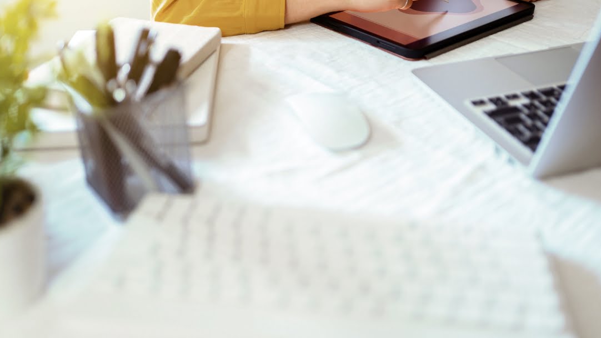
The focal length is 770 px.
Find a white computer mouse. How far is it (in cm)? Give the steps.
Position in the image: (330, 119)
Edge pixels: (288, 97), (367, 139)
Size in the image = √((367 − 288)² + (139 − 97)²) = 89 px
Physical size ≈ 8.2 cm
Depth = focal length × physical size ÷ size in the image = 770 × 8.2 ÷ 89 = 70.9 cm
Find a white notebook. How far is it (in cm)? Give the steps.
Position in the image: (125, 37)
Edge pixels: (33, 111), (219, 51)
Size in the image = √((219 − 33)² + (111 − 51)²) = 195 px
Physical size ≈ 19.3 cm
Depth = focal length × physical size ÷ size in the image = 770 × 19.3 ÷ 195 = 76.2 cm
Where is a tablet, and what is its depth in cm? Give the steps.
Position in the image: (433, 20)
Edge pixels: (311, 20), (533, 9)
Size in the image = √((533 − 311)² + (20 − 9)²) = 222 px
Physical size ≈ 26.8 cm
Depth = focal length × physical size ÷ size in the image = 770 × 26.8 ÷ 222 = 93.0 cm
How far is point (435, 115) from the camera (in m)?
0.740
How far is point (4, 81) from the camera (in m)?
0.529
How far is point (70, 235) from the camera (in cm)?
57.9
